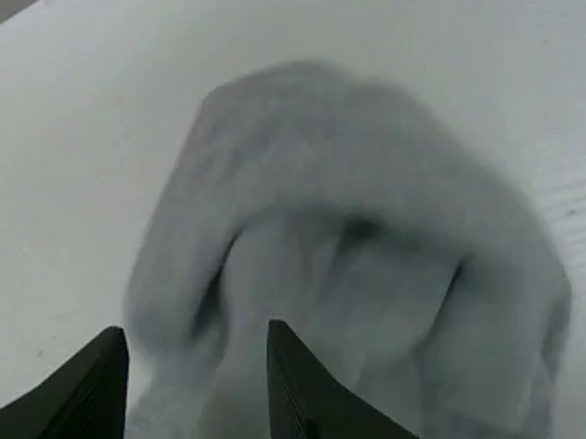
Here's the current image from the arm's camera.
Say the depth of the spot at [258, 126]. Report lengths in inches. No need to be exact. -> The spot at [258, 126] sits about 13in away.
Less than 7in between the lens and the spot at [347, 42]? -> No
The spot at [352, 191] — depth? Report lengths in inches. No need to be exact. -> The spot at [352, 191] sits about 12in away.
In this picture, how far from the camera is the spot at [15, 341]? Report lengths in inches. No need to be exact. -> Depth: 15in.
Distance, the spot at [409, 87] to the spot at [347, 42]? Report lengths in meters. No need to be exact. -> ~0.04m
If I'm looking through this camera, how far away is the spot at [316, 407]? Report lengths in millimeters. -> 115mm or so.
